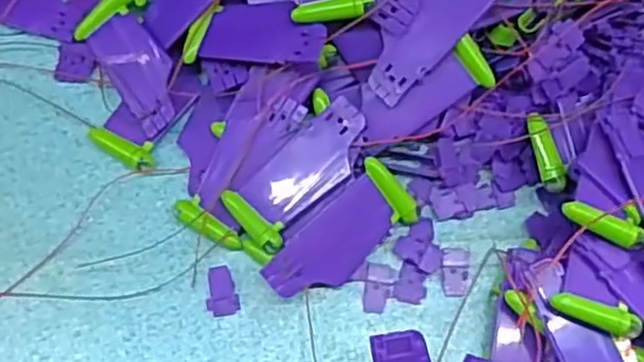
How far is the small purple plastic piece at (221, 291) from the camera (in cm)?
39.4
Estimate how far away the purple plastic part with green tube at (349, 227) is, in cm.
39.0
